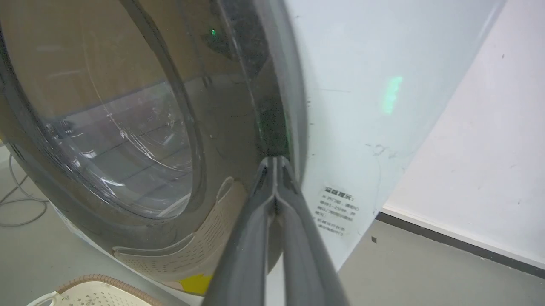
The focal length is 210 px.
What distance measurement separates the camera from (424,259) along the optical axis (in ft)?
2.280

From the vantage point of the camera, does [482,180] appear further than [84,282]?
Yes

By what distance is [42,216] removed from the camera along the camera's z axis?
598 mm

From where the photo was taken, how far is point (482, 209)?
0.654 m

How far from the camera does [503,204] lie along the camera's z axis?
0.625 meters

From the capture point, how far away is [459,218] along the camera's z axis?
69.2 cm

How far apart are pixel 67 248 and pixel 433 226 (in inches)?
45.21

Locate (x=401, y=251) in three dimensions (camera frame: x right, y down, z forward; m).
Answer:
(0.453, 0.346, 0.709)

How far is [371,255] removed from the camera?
0.679m

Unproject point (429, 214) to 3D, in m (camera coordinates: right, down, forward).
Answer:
(0.559, 0.221, 0.716)

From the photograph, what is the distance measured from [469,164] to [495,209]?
210mm

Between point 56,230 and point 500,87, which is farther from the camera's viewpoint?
point 56,230

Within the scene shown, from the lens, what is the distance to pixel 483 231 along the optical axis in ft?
2.258

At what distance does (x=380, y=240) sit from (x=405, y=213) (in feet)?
0.441

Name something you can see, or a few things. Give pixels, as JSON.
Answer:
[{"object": "washing machine door", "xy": [230, 128]}]

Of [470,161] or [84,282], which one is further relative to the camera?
[470,161]

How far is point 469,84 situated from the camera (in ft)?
1.653

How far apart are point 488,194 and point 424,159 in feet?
0.796
